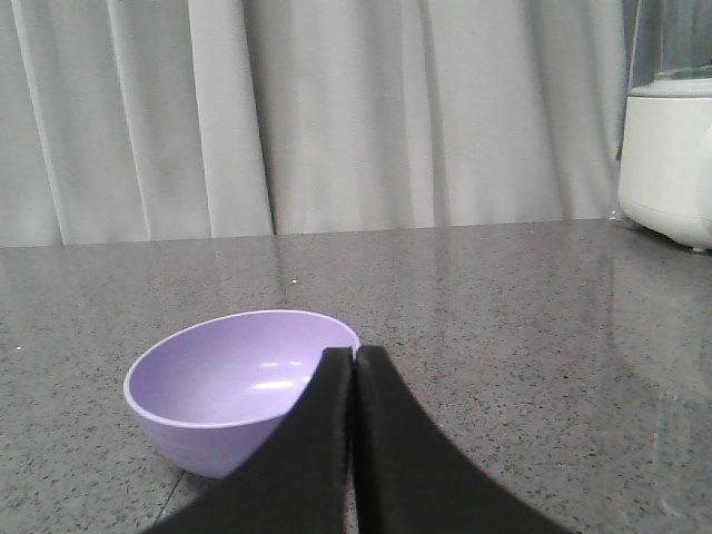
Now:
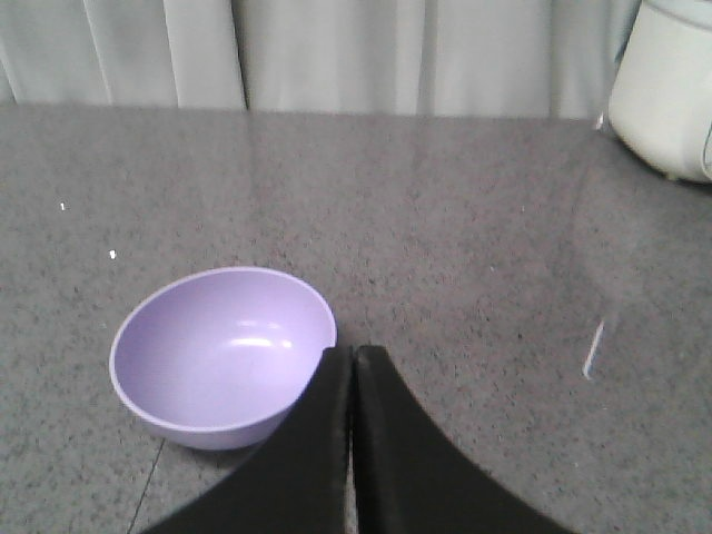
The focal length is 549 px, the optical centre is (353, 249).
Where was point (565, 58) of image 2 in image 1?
[569, 164]
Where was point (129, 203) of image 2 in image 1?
[158, 303]
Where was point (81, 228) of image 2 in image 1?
[110, 324]
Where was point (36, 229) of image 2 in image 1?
[65, 328]
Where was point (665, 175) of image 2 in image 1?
[691, 247]
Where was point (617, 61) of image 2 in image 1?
[618, 160]
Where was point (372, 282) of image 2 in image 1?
[400, 344]
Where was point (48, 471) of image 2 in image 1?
[43, 521]
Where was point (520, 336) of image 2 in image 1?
[566, 377]
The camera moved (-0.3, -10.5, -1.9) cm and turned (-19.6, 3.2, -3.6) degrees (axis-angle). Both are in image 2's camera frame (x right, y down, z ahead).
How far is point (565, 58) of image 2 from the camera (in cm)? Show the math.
Same point in image 1: (569, 164)
Lens distortion: small
With the camera's turn undone = (569, 164) rotated by (19.6, -3.2, 3.6) degrees = (568, -28)
Parallax in y = -28 - 58 = -86 px
Pixels from centre = -28 - 249 = -277 px
Depth = (focal length * move down - pixels from centre * move ahead) / parallax = (549 * (-10.5) - (-277) * (-1.9)) / (-86) = (-5764.5 - 526.3) / (-86) = -6290.8 / (-86) = 73.1 cm
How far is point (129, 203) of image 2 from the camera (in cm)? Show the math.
Same point in image 1: (158, 303)
Lens distortion: small
With the camera's turn undone = (158, 303) rotated by (19.6, -3.2, 3.6) degrees = (119, 97)
Parallax in y = 97 - 203 = -106 px
Pixels from centre = 97 - 249 = -152 px
Depth = (focal length * move down - pixels from centre * move ahead) / parallax = (549 * (-10.5) - (-152) * (-1.9)) / (-106) = (-5764.5 - 288.8) / (-106) = -6053.3 / (-106) = 57.1 cm
